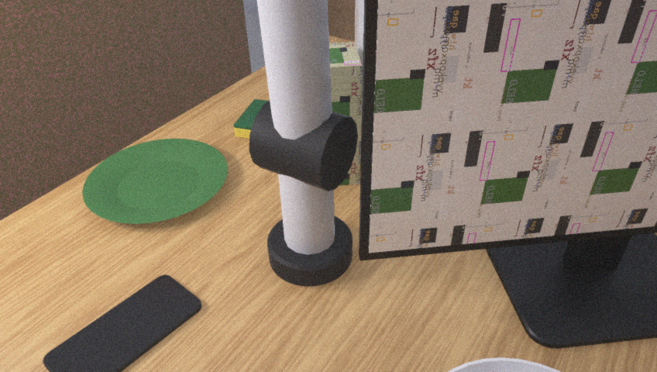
Q: Where along the depth axis is the phone located at (126, 329), counting from the camera, in inches? No need to be exact. Digits only.
A: 22
Q: What's the z-distance of the plate located at (155, 180) from the camera, in inches? No need to be exact. Digits only.
A: 31
Q: Say whether the point at (569, 185) sits closer to the lens than the point at (555, 275) does.
A: yes
Q: Along the viewing direction, how far away is the point at (166, 139), in inches? No need to be exact. Digits only.
A: 34
